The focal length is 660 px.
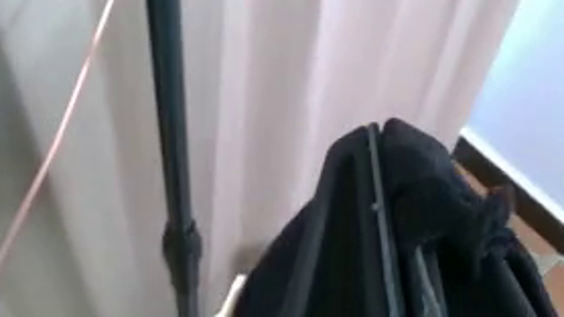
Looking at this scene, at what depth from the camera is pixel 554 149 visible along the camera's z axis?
1.508m

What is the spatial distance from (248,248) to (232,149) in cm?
36.7

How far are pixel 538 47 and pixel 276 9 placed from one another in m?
0.771

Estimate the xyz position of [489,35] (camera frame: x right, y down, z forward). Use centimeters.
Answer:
(45.3, -26.6, 141.5)

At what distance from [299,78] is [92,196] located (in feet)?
1.119

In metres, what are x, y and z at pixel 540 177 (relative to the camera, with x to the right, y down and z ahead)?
(0.638, 0.046, 1.583)

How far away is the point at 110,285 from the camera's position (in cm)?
109.8

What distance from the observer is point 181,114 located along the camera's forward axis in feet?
1.520

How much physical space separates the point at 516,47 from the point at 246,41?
2.643ft

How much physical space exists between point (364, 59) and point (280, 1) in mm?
267

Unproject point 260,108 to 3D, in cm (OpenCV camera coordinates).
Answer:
(-2.9, -7.8, 105.0)

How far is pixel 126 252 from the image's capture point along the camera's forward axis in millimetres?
1130

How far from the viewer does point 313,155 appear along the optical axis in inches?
46.28

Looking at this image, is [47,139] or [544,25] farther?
[544,25]

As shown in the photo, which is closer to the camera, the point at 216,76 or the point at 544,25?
the point at 216,76

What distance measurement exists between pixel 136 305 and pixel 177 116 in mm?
882

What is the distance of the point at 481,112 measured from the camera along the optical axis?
5.387 ft

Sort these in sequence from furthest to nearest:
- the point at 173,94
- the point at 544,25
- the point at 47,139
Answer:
the point at 544,25
the point at 47,139
the point at 173,94

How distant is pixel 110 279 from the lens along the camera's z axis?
1091 mm

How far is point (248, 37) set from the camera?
916mm

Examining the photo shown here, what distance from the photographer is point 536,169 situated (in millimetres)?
1581

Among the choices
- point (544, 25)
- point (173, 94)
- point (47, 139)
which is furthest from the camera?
point (544, 25)

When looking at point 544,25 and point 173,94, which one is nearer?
point 173,94
